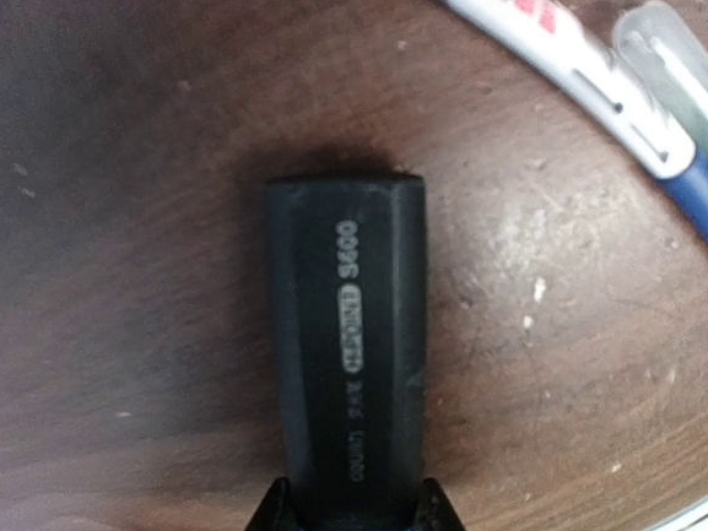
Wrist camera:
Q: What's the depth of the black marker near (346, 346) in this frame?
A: 6.4 cm.
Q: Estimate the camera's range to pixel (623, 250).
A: 7.1 cm.
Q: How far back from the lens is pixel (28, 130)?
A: 6.5 cm.
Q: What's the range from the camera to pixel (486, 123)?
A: 6.4 cm.
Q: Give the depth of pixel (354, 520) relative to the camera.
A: 7.2 cm.
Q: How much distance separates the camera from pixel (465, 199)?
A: 6.9 cm.
